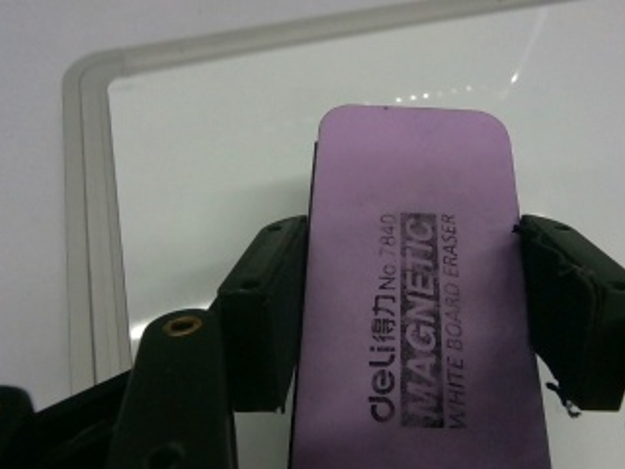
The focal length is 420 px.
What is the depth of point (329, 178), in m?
0.10
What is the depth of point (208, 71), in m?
0.19
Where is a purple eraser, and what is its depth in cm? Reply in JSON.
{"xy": [416, 395], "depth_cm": 7.6}
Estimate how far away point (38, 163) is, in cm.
17.3
